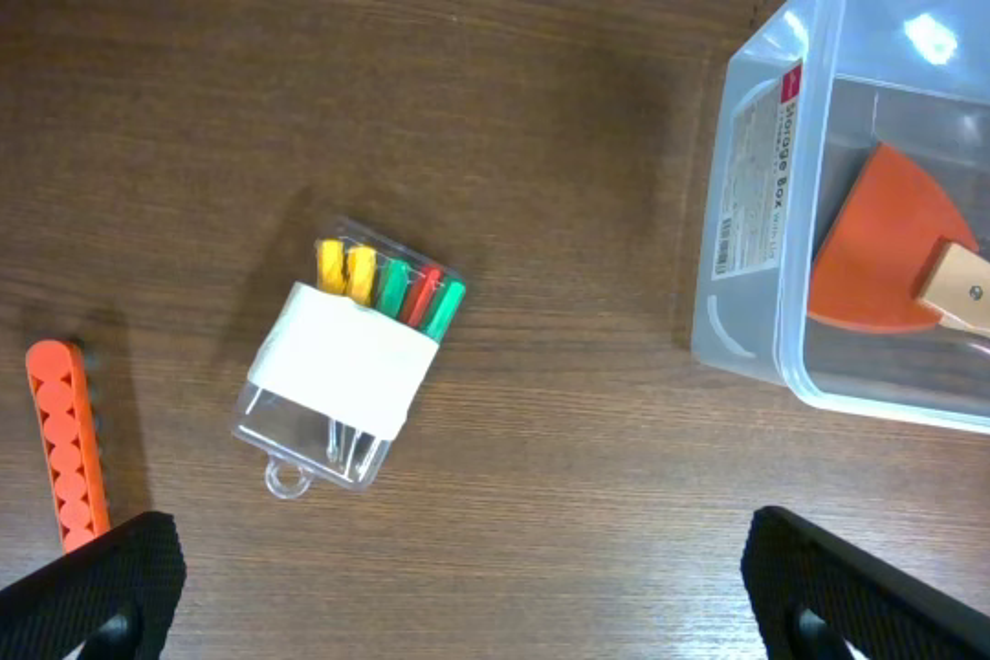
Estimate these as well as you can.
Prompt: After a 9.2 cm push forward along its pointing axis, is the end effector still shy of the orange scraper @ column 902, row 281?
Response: Yes

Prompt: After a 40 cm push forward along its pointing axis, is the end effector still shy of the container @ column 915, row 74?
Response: No

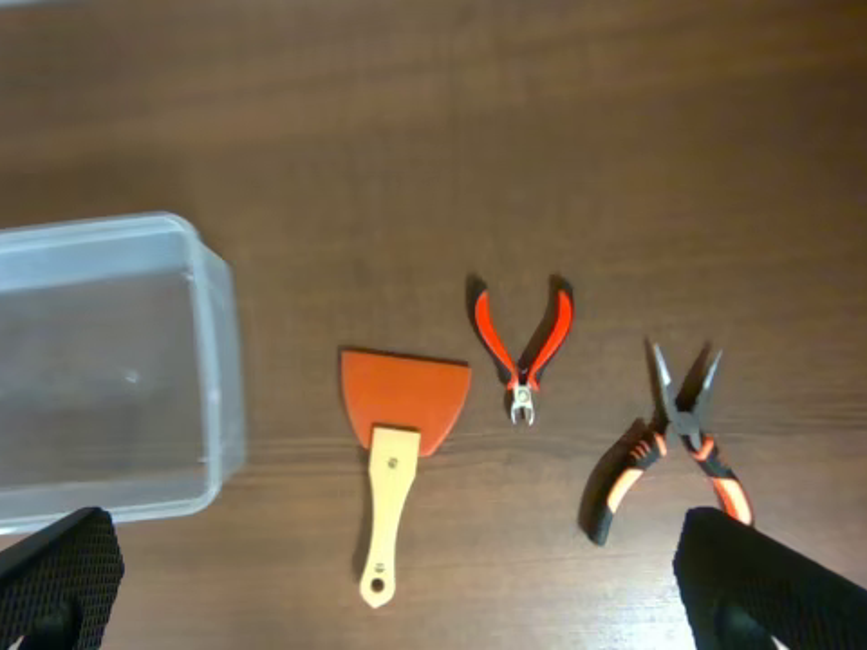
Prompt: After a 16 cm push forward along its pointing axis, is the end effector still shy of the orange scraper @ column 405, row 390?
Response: Yes

